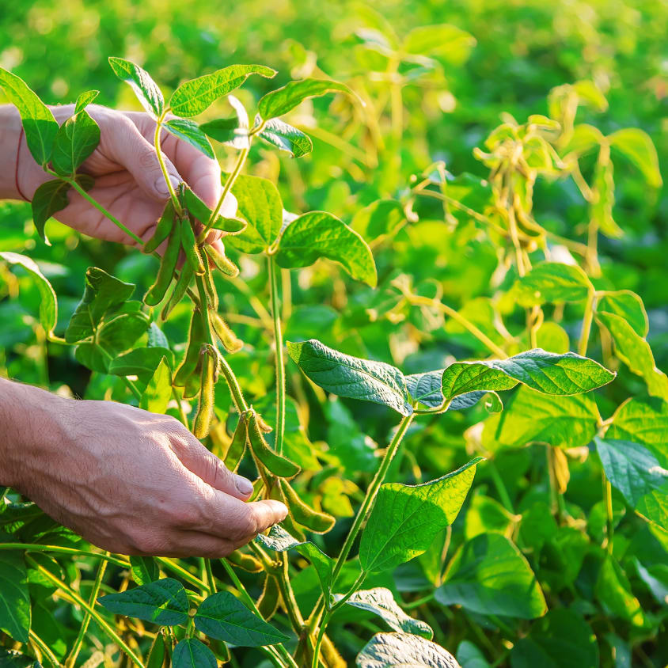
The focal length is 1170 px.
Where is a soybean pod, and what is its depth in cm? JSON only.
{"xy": [206, 394], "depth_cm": 64.1}
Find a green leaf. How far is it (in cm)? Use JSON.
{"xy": [527, 373], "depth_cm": 59.1}
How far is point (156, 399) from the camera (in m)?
0.654
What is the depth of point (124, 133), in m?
0.679
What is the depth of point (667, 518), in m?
0.661
